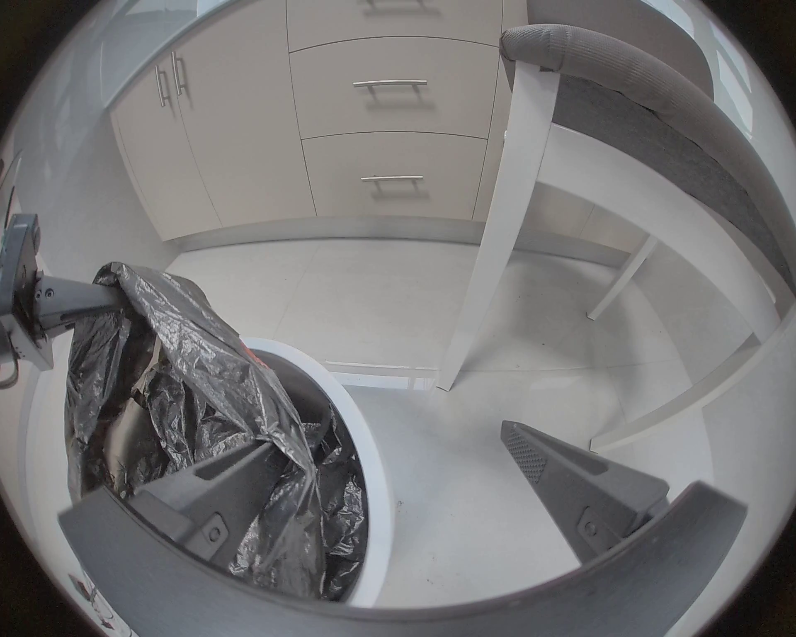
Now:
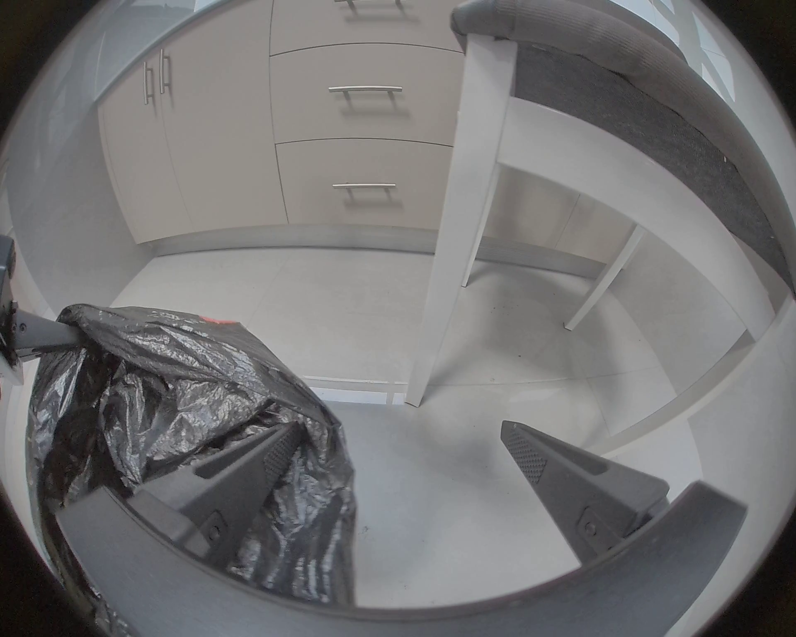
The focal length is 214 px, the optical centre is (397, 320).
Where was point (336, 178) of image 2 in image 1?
[364, 171]
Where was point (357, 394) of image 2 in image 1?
[391, 379]
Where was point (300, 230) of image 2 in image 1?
[328, 222]
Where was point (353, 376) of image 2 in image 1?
[388, 362]
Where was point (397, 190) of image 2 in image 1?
[424, 182]
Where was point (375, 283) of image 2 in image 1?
[404, 273]
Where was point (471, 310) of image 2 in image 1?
[497, 299]
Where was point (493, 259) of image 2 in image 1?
[518, 247]
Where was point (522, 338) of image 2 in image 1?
[547, 327]
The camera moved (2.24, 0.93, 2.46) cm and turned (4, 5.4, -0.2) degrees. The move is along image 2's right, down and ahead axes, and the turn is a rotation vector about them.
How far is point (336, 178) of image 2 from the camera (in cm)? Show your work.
In image 1: (364, 171)
Lens distortion: too large to triangulate
Depth: about 46.2 cm
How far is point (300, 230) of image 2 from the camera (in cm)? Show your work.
In image 1: (328, 222)
Lens distortion: too large to triangulate
Depth: about 61.3 cm
